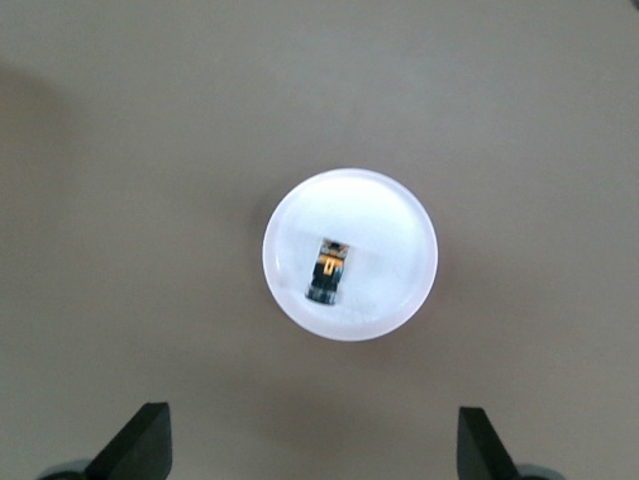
Query: You're trying to reach the white plate seen at column 354, row 207. Move left or right? Use a full sentence.
Result: To bring the tool in line with the white plate seen at column 354, row 207, nudge it right.
Query: What distance is the white plate seen at column 354, row 207 from the camera at in centimeters? Use a full sentence.
Result: Along the camera's viewing axis, the white plate seen at column 354, row 207 is 52.0 cm out.
Query: Tell me whether the white plate seen at column 354, row 207 is above or below the gripper axis in the wrist view, and how far. Use centimeters. Use a full sentence.
Result: The vertical component of the white plate seen at column 354, row 207's offset from the gripper axis, in the wrist image, is 5.3 cm up.
